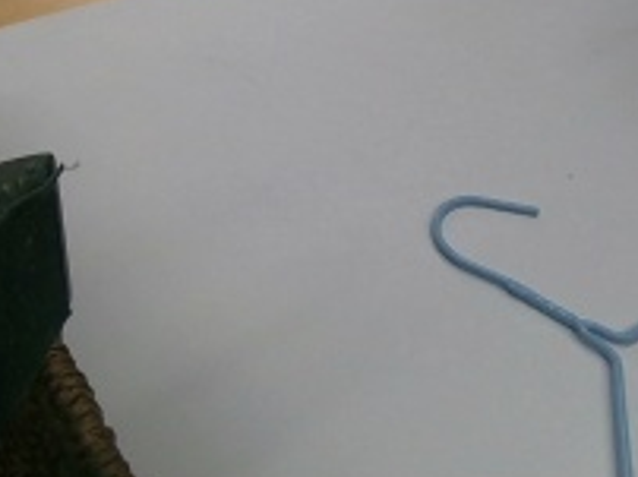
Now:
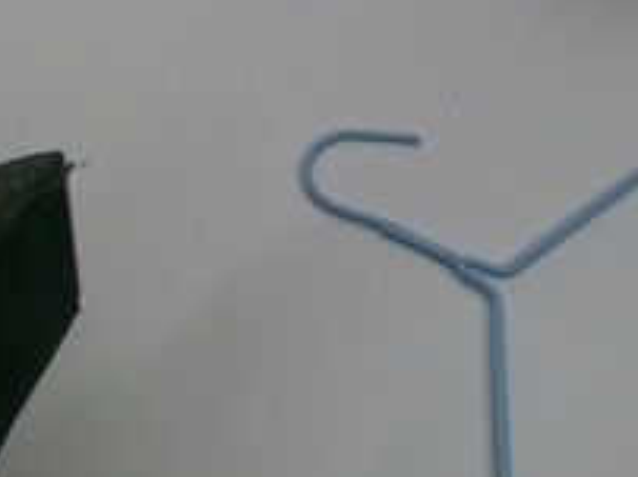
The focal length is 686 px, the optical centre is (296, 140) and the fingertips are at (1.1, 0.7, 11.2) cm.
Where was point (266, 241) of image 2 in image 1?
[402, 286]
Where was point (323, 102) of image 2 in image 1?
[448, 170]
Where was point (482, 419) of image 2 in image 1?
[607, 470]
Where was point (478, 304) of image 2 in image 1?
[598, 366]
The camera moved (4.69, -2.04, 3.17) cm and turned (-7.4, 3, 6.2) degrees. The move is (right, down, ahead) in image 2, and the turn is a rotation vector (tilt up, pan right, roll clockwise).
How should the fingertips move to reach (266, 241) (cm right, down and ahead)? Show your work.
In image 1: (402, 286)
Lens distortion: small
With the camera's turn undone = (402, 286) rotated by (7.4, -3, -6.2) degrees = (374, 185)
Shift in x = 374 - 266 = 108 px
Pixels from centre = 374 - 296 = 78 px
Depth = (focal length * move right - pixels from centre * move ahead) / shift = (686 * 4.69 - 78 * 3.17) / 108 = (3217.34 - 247.26) / 108 = 2970.08 / 108 = 27.5 cm
Right of the camera = (x - centre x) * depth / focal length = (266 - 296) * 27.5 / 686 = -1.2 cm
Down from the camera = (y - centre y) * depth / focal length = (241 - 140) * 27.5 / 686 = 4.0 cm
From the fingertips = (right, down, depth) - fingertips = (-1.2, 4.0, 27.5) - (1.1, 0.7, 11.2) = (-2.3, 3.3, 16.3) cm
If I closed now, would that point be between the fingertips? no
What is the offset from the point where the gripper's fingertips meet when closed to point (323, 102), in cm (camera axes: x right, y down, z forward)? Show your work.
In image 1: (448, 170)
Lens distortion: small
With the camera's turn undone = (448, 170) rotated by (7.4, -3, -6.2) degrees = (409, 67)
Shift in x = 409 - 323 = 86 px
Pixels from centre = 409 - 296 = 113 px
Depth = (focal length * move right - pixels from centre * move ahead) / shift = (686 * 4.69 - 113 * 3.17) / 86 = (3217.34 - 358.21) / 86 = 2859.13 / 86 = 33.2 cm
Right of the camera = (x - centre x) * depth / focal length = (323 - 296) * 33.2 / 686 = 1.3 cm
Down from the camera = (y - centre y) * depth / focal length = (102 - 140) * 33.2 / 686 = -1.8 cm
From the fingertips = (right, down, depth) - fingertips = (1.3, -1.8, 33.2) - (1.1, 0.7, 11.2) = (0.2, -2.5, 22.0) cm
If I closed now, would that point be between the fingertips? no
